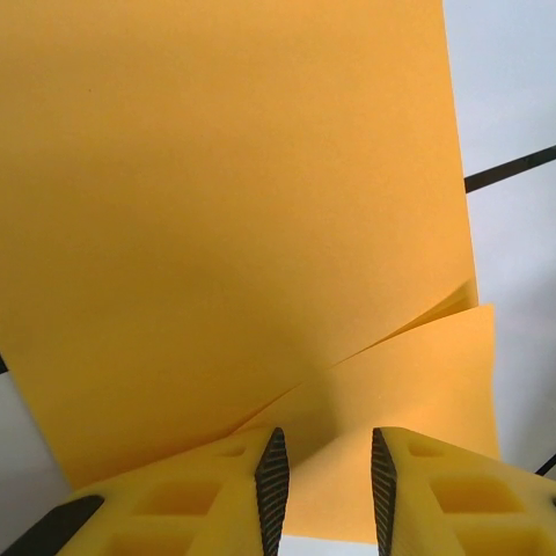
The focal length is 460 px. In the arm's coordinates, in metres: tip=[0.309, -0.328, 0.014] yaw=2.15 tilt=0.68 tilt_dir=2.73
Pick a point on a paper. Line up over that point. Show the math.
Paper: pixel (210, 202)
Going straight down, the gripper lands at: (311, 436)
Offset right in the image: about -0.021 m
Offset up in the image: about 0.050 m
Image right, in the arm's axes = (cos(yaw), sin(yaw)) = (cos(2.15), sin(2.15)) = (-0.547, 0.837)
Image up, in the arm's axes = (-sin(yaw), cos(yaw)) = (-0.837, -0.547)
Move = offset right * image right + offset up * image up = -0.021 * (-0.547, 0.837) + 0.050 * (-0.837, -0.547) = (-0.030, -0.045) m
New position = tip + move = (0.309, -0.328) + (-0.030, -0.045) = (0.279, -0.373) m
Distance to move = sqrt((-0.030)^2 + (-0.045)^2) = 0.054 m
Lined up already (within 0.02 m)? 0.054 >= 0.02, so no
